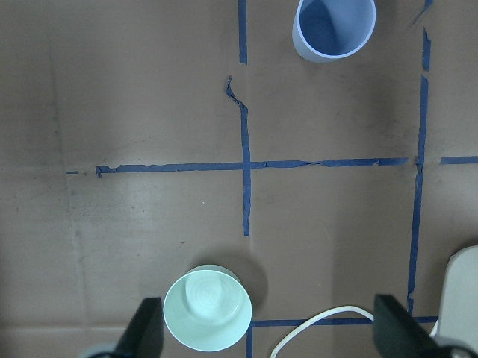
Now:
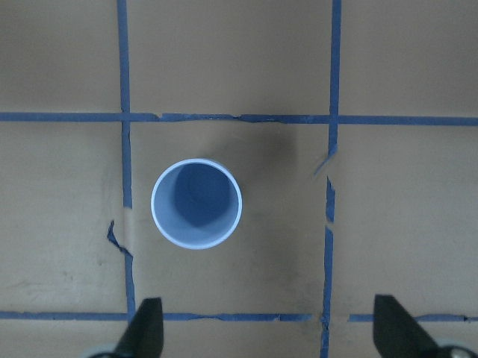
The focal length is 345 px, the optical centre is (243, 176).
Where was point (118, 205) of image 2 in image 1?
[235, 61]
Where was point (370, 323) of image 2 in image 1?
[460, 165]
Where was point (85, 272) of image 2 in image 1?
[206, 125]
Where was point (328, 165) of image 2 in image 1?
[425, 16]
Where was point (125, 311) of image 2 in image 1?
[241, 160]
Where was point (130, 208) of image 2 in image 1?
[245, 64]
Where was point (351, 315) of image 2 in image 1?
[443, 158]
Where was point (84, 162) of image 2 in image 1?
[205, 21]
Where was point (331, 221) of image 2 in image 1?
[427, 70]
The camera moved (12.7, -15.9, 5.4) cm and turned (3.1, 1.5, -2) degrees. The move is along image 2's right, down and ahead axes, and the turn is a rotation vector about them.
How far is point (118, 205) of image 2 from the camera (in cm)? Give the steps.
Same point in image 1: (235, 61)
Lens distortion: small
Without the rotation = (235, 61) rotated by (-3.1, -1.5, 2) degrees = (230, 81)
Disparity in y = 81 - 205 = -124 px
Pixels from centre = 81 - 176 = -95 px
Depth = (focal length * move down - pixels from centre * move ahead) / disparity = (345 * (-15.9) - (-95) * 5.4) / (-124) = (-5485.5 - (-513)) / (-124) = -4972.5 / (-124) = 40.1 cm
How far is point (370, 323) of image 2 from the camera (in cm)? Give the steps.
Same point in image 1: (460, 165)
Lens distortion: small
Without the rotation = (460, 165) rotated by (-3.1, -1.5, 2) degrees = (448, 191)
Disparity in y = 191 - 323 = -132 px
Pixels from centre = 191 - 176 = 15 px
Depth = (focal length * move down - pixels from centre * move ahead) / disparity = (345 * (-15.9) - 15 * 5.4) / (-132) = (-5485.5 - 81) / (-132) = -5566.5 / (-132) = 42.2 cm
